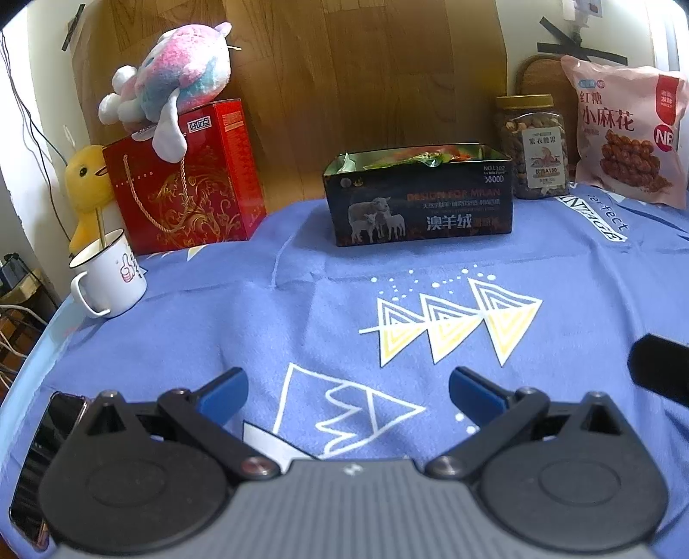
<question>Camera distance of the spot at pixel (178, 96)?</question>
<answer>28.5 cm</answer>
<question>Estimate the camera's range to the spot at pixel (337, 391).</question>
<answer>19.6 cm</answer>
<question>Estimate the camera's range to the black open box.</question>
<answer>31.3 cm</answer>
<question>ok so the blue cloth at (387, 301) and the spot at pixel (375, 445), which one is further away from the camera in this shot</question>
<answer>the blue cloth at (387, 301)</answer>
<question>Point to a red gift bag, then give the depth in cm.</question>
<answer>(185, 180), 36.3 cm</answer>
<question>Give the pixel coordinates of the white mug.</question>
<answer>(109, 279)</answer>
